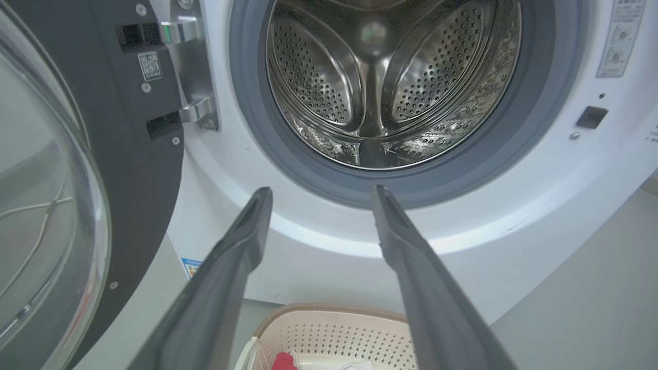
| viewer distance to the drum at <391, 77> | 61.5 cm |
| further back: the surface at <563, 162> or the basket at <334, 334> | The basket at <334, 334> |
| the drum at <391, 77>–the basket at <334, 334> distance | 56.5 cm |
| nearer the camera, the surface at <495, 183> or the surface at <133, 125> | The surface at <133, 125> |
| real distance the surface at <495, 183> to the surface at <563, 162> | 7.3 cm |
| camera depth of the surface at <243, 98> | 28.2 cm |
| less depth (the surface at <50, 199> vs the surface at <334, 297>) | The surface at <50, 199> |
